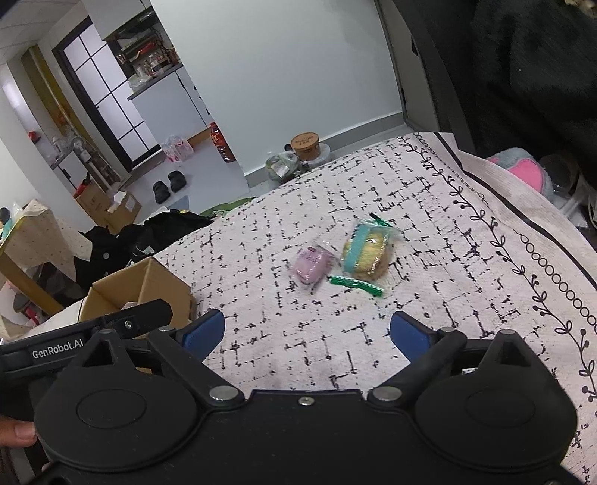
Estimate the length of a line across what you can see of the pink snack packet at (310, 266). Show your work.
Real span ≈ 4.5 cm
Edge pixels: (298, 280), (326, 249)
Span in the image = √((326 − 298)² + (280 − 249)²) = 42 px
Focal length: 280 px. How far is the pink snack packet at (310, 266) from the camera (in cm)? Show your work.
Depth = focal length × real span ÷ span in the image = 280 × 4.5 ÷ 42 = 30.0 cm
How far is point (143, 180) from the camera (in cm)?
232.0
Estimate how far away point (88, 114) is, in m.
2.091
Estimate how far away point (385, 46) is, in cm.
105.3
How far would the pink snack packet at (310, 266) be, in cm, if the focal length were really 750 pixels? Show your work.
Depth = focal length × real span ÷ span in the image = 750 × 4.5 ÷ 42 = 80.4 cm
